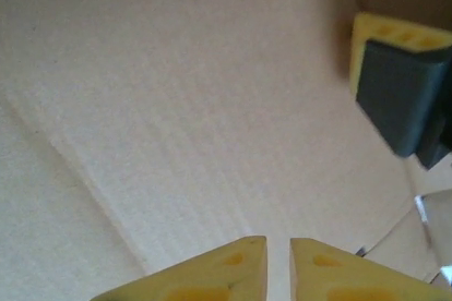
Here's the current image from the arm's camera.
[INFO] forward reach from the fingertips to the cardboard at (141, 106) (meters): 0.087
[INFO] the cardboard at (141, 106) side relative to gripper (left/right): left
